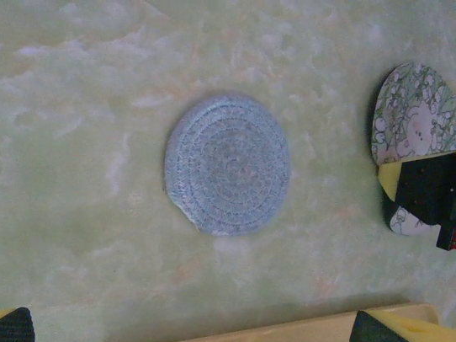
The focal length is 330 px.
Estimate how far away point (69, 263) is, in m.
0.205
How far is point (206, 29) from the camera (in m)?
0.235
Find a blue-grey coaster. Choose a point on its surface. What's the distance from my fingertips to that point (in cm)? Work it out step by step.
Where the fingertips would meet: pixel (190, 305), depth ~ 9.5 cm
Blue-grey coaster: pixel (226, 160), depth ~ 24.4 cm
Ahead = object depth - fingertip depth = 24.4 - 9.5 = 14.9 cm
Right of the fingertips ~ 2.8 cm
Down from the fingertips ~ -6.0 cm
Total distance = sqrt(ahead**2 + right**2 + down**2) = sqrt(14.9**2 + 2.8**2 + (-6.0)**2) = 16.3 cm
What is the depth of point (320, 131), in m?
0.287
